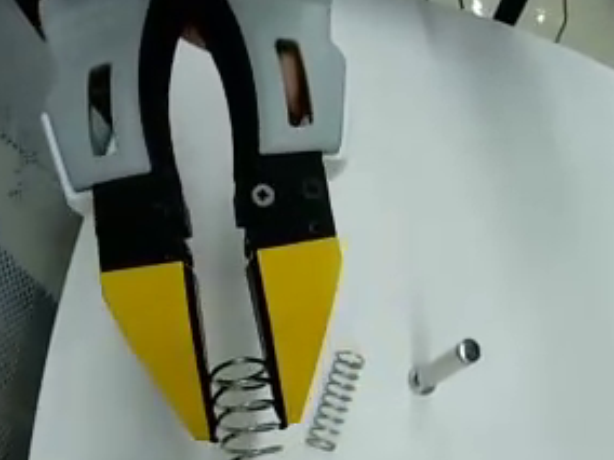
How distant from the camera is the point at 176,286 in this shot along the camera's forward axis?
0.103 m

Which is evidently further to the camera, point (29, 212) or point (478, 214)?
point (478, 214)

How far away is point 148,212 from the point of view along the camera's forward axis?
106 millimetres

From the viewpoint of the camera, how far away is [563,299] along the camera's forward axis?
287 mm

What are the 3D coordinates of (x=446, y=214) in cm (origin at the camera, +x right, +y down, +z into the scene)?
(9.5, -1.3, 30.6)

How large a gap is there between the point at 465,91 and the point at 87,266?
34.4 cm

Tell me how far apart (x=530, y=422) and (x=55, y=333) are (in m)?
0.280

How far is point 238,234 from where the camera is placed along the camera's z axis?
10.62 inches

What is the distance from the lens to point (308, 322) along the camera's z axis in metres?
0.108

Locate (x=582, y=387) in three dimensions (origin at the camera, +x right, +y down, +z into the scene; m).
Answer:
(0.186, 0.094, 0.252)

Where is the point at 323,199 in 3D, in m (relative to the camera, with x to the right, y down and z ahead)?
(0.004, -0.008, 0.114)

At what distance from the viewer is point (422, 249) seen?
0.939ft

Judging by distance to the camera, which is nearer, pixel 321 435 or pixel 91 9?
pixel 91 9

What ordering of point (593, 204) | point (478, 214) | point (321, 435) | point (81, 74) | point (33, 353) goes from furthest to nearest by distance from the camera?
point (593, 204) → point (478, 214) → point (33, 353) → point (321, 435) → point (81, 74)

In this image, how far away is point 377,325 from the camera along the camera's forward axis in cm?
25.2

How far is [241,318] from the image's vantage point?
24.1 centimetres

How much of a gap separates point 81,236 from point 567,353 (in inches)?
12.60

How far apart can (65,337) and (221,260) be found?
98 millimetres

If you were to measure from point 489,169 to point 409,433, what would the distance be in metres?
0.215

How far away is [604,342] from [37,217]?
0.404 meters

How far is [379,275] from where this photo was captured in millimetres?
270

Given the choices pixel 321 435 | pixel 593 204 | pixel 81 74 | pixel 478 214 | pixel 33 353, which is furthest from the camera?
pixel 593 204
